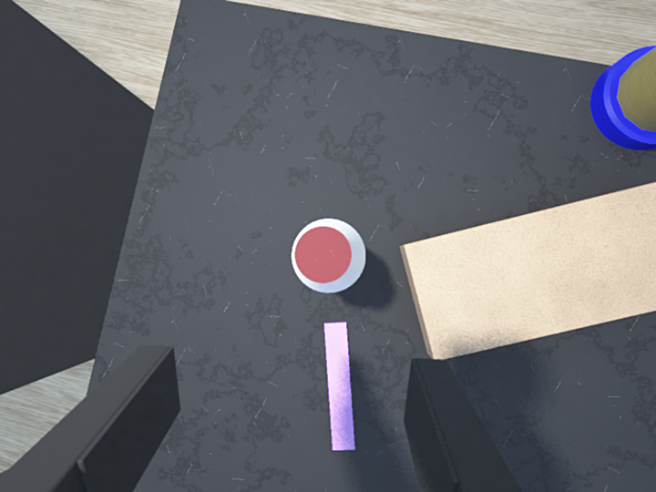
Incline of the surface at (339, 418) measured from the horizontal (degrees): 0°
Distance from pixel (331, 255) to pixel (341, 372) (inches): 7 in
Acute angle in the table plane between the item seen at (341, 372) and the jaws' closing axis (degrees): 84°
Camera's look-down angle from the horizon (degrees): 86°
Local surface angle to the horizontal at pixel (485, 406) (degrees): 0°
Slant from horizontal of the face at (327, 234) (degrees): 0°
